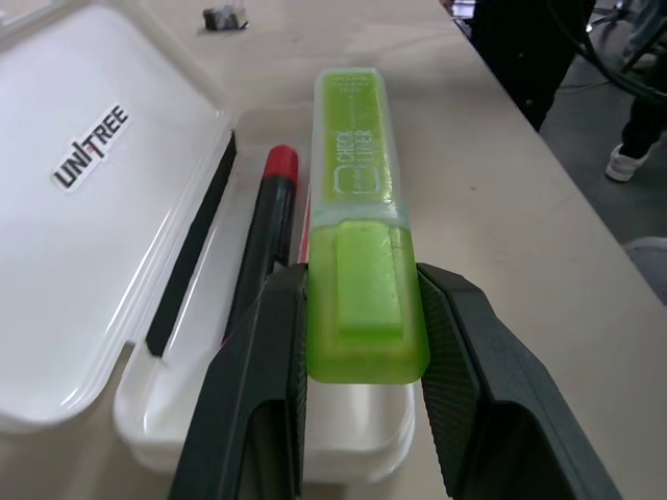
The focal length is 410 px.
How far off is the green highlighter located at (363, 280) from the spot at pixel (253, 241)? approx. 8.6 cm
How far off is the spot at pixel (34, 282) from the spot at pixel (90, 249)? approx. 2.2 cm
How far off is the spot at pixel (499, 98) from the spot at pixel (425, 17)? approx. 17.2 cm
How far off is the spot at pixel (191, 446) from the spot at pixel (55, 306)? approx. 9.3 cm
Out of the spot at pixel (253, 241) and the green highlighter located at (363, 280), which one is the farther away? the spot at pixel (253, 241)
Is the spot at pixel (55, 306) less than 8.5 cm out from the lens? no
